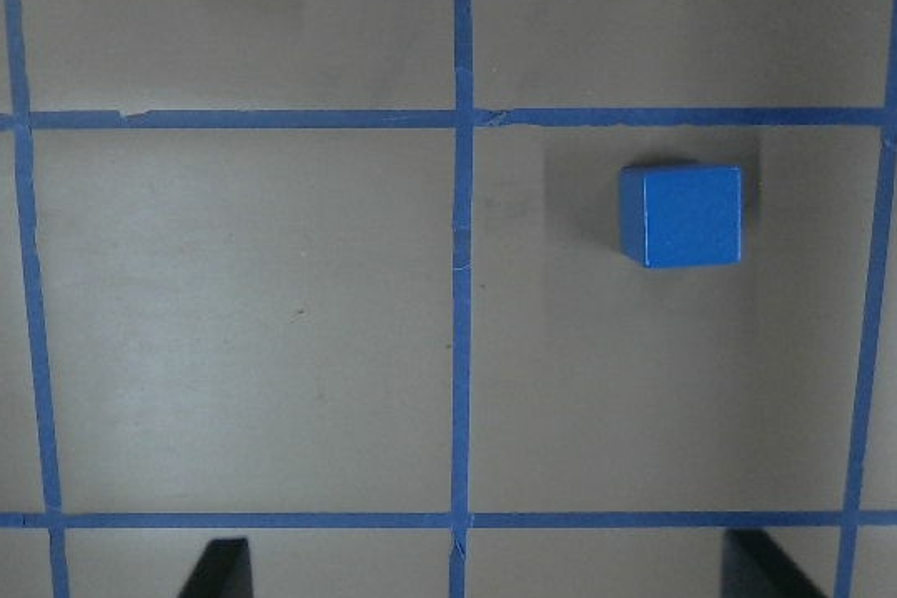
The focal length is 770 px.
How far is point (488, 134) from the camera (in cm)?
42.9
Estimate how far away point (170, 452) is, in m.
0.460
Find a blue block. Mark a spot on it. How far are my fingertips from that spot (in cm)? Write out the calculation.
Where the fingertips would meet: at (483, 555), depth: about 16.0 cm
Blue block: at (681, 212), depth: about 38.7 cm
Forward = object depth - fingertip depth = 38.7 - 16.0 = 22.7 cm
Right of the fingertips: about 11.5 cm
Down from the fingertips: about -8.7 cm
Straight-line distance = sqrt(forward^2 + right^2 + down^2) = sqrt(22.7^2 + 11.5^2 + (-8.7)^2) = 26.9 cm
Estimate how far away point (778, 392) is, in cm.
45.5
